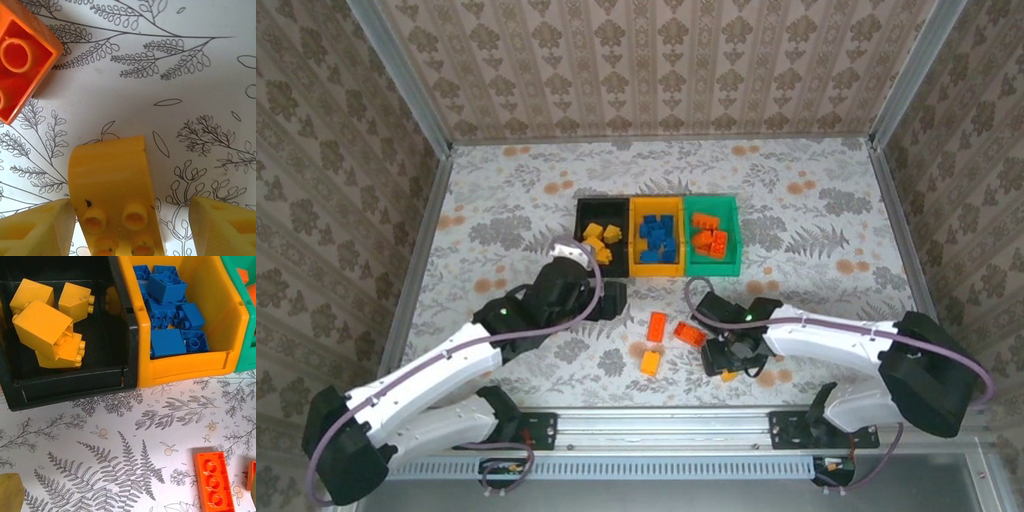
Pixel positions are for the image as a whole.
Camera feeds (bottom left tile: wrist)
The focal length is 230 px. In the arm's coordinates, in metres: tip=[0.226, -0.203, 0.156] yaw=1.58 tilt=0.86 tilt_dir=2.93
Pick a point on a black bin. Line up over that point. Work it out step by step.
Black bin: at (72, 389)
Where the gripper would land: (100, 486)
Offset right in the image ~ -0.033 m
Offset up in the image ~ 0.084 m
Image right, in the arm's axes = (cos(yaw), sin(yaw)) = (cos(1.58), sin(1.58)) = (-0.009, 1.000)
Image up, in the arm's axes = (-sin(yaw), cos(yaw)) = (-1.000, -0.009)
Move = offset right * image right + offset up * image up = -0.033 * (-0.009, 1.000) + 0.084 * (-1.000, -0.009) = (-0.084, -0.034) m
New position = tip + move = (0.226, -0.203) + (-0.084, -0.034) = (0.142, -0.237) m
Length of the move = sqrt((-0.084)**2 + (-0.034)**2) = 0.091 m
Lined up already (within 0.02 m)? 0.091 >= 0.02, so no
